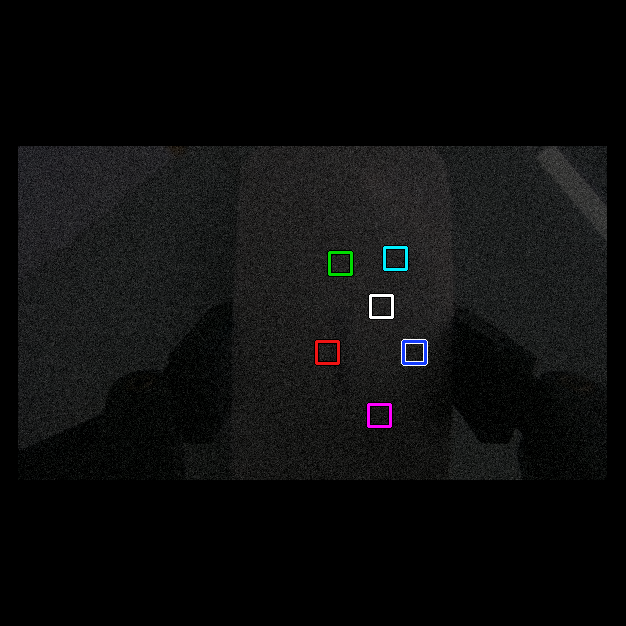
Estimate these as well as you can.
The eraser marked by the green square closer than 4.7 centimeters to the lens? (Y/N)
N

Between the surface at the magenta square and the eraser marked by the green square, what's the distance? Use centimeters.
4.4 centimeters

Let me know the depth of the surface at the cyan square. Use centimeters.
8.8 centimeters

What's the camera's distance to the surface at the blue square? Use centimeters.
8.6 centimeters

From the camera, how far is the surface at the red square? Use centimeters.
8.6 centimeters

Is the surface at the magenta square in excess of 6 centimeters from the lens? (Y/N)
Y

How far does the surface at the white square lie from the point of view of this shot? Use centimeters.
8.7 centimeters

